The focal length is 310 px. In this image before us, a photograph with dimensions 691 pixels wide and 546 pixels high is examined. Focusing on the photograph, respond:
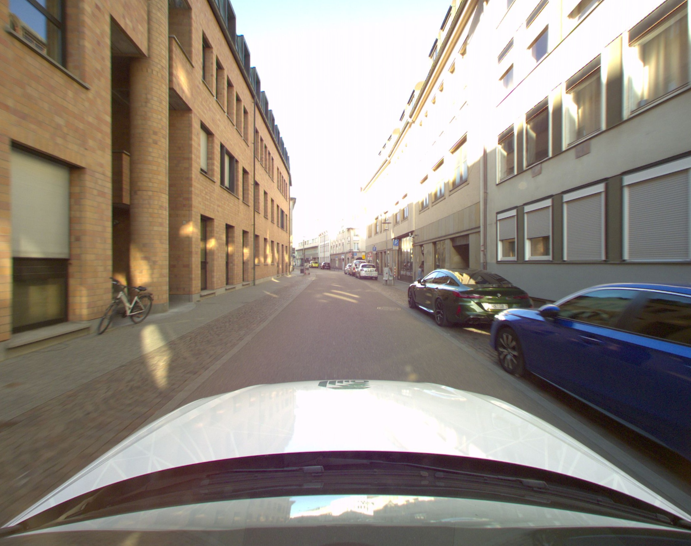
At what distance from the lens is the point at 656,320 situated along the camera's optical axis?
9.13 feet

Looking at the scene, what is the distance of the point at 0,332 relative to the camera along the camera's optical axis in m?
4.59

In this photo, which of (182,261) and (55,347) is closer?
(55,347)

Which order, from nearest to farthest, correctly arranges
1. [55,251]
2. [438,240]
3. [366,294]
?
1. [55,251]
2. [366,294]
3. [438,240]

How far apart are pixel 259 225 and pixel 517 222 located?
57.5ft

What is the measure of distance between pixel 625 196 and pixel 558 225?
1840 mm

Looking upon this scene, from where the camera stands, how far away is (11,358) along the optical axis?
4794 mm

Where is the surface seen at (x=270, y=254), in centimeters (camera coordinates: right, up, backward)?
(-657, 160, -2669)

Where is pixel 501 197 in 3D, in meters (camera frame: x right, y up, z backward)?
(5.29, 2.55, -10.55)

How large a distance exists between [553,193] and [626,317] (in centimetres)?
639

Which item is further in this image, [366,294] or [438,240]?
[438,240]

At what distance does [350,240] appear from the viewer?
58212 mm

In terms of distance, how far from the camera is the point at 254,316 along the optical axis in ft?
28.6

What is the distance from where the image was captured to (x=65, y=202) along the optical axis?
6.12 meters

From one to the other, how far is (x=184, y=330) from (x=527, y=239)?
9.70m

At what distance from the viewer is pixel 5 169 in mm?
4645

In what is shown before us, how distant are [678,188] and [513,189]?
16.0 feet

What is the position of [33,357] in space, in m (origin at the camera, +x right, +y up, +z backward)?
(-5.11, -1.36, -5.00)

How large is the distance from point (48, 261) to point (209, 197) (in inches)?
305

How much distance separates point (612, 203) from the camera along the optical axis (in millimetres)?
6334

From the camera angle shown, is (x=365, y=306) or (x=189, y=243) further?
(x=189, y=243)

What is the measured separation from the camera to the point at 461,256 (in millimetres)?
15777

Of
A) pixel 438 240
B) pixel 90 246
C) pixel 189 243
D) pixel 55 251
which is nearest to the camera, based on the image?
pixel 55 251
